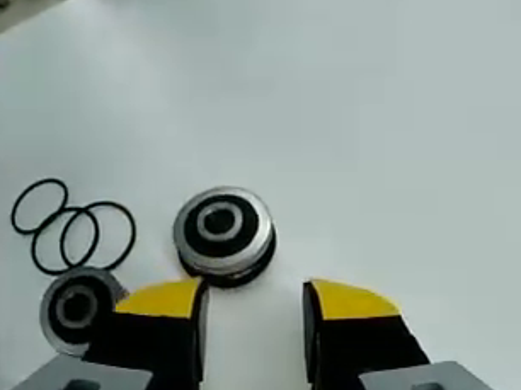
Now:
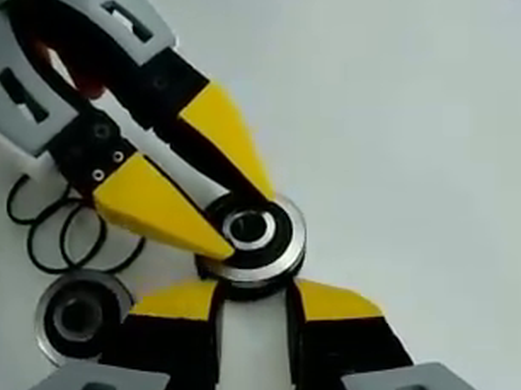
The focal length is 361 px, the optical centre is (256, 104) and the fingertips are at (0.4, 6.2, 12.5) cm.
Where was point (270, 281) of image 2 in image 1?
[242, 268]
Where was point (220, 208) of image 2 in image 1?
[197, 204]
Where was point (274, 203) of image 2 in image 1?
[245, 197]
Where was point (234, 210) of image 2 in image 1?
[209, 205]
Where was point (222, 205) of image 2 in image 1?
[199, 201]
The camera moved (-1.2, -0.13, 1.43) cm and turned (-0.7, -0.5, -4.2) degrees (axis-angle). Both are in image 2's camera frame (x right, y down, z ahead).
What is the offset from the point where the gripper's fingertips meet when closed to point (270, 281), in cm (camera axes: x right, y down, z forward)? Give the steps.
Same point in image 1: (242, 268)
Lens distortion: too large to triangulate
Depth by eye: about 11.3 cm
Right of the camera: about 0.5 cm
Down from the camera: about 6.0 cm
Offset = (right, down, depth) - fingertips = (0.5, 6.0, 11.3) - (0.4, 6.2, 12.5) = (0.1, -0.2, -1.2) cm
Between the fingers? yes
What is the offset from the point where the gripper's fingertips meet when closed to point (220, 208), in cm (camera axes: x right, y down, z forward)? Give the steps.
Same point in image 1: (197, 204)
Lens distortion: small
Corrected for the turn = (197, 204) rotated by (0.7, 0.5, 4.2) degrees = (193, 195)
Shift in x = 193 - 220 = -27 px
Pixels from centre = 193 - 256 = -63 px
Depth = (focal length * move right - pixels from centre * move ahead) / shift = (361 * (-1.2) - (-63) * 1.43) / (-27) = (-433.2 - (-90.09)) / (-27) = -343.11 / (-27) = 12.7 cm
Right of the camera = (x - centre x) * depth / focal length = (220 - 256) * 12.7 / 361 = -1.3 cm
Down from the camera = (y - centre y) * depth / focal length = (208 - 104) * 12.7 / 361 = 3.7 cm
Offset = (right, down, depth) - fingertips = (-1.3, 3.7, 12.7) - (0.4, 6.2, 12.5) = (-1.7, -2.5, 0.2) cm
Between the fingers? no
